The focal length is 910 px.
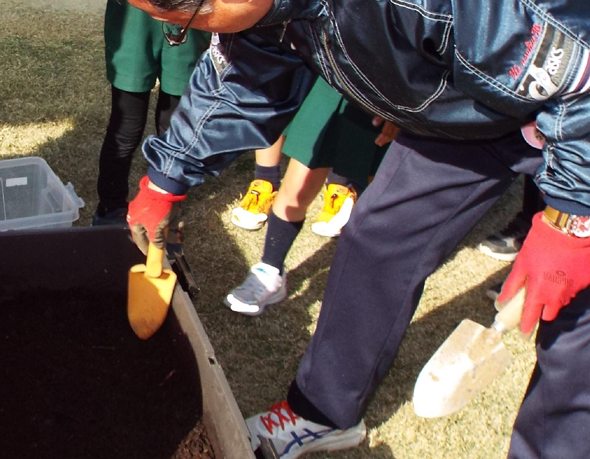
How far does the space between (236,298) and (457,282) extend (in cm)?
82

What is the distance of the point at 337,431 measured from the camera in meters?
2.36

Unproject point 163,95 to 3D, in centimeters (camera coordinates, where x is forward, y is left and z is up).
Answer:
(315, 46, 46)

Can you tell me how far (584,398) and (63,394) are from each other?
1220 mm

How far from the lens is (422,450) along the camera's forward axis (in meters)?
2.46

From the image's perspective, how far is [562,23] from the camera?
4.36 ft

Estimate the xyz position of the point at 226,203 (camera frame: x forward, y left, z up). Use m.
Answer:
(3.41, 0.26, 0.09)

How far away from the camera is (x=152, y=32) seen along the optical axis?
285cm

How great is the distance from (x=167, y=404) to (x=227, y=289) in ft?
2.71

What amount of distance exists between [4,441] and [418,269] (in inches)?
40.5

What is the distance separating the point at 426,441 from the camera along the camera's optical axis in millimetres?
2487

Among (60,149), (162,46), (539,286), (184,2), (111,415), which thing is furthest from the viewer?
(60,149)

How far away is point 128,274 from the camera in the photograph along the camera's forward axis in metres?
2.26

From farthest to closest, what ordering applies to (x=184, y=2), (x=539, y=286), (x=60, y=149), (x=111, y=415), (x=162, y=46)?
(x=60, y=149)
(x=162, y=46)
(x=111, y=415)
(x=539, y=286)
(x=184, y=2)

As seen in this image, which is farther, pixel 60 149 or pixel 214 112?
pixel 60 149

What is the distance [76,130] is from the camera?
12.2 feet

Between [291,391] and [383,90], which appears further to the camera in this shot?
[291,391]

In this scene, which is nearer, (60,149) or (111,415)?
(111,415)

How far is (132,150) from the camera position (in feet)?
9.96

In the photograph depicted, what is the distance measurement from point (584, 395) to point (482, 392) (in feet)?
2.94

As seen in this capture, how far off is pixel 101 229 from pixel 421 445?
3.42 feet

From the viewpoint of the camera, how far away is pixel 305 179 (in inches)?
115

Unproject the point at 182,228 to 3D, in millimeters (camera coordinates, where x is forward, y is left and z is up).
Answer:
(3240, 401, 2)
